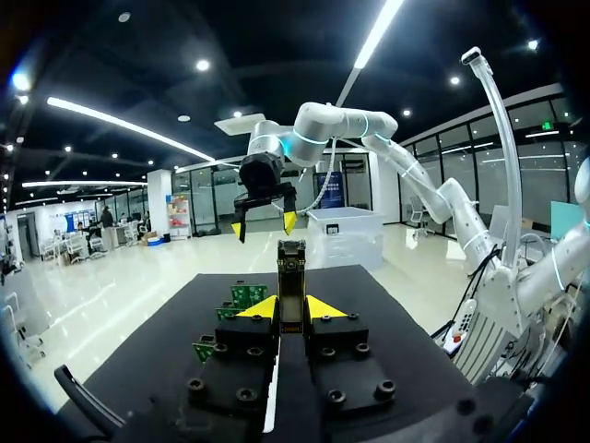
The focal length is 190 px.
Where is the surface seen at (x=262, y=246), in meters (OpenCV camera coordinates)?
(-0.741, 0.474, 4.102)

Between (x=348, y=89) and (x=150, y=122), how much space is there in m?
3.425

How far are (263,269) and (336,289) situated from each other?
2391 mm

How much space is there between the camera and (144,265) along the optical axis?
3.050 m

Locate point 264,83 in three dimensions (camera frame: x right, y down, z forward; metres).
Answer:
(-0.469, -2.024, 2.222)

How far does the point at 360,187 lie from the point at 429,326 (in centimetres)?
493.9

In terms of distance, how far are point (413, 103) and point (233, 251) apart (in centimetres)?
465.9

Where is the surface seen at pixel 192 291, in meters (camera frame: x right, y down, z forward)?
(-0.369, 0.234, 0.585)

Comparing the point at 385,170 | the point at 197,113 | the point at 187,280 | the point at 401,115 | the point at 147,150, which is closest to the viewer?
the point at 187,280

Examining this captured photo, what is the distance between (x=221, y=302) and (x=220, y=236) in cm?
534.2

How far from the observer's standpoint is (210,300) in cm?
52.9

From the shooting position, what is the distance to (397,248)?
3354 mm

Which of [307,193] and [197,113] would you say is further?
[307,193]

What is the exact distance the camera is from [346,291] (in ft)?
1.837

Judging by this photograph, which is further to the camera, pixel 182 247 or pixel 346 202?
pixel 346 202

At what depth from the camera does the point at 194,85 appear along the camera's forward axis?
6.149ft

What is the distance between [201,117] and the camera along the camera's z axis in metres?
2.867

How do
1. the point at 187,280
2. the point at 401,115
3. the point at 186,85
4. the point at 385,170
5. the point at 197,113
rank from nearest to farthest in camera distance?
the point at 186,85 → the point at 187,280 → the point at 197,113 → the point at 401,115 → the point at 385,170

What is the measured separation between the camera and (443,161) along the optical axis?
3.322 metres

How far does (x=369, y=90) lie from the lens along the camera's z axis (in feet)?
8.028

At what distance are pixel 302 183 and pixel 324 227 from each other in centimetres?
330.2

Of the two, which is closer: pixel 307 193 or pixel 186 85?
pixel 186 85

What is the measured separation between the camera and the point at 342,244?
2.381 meters
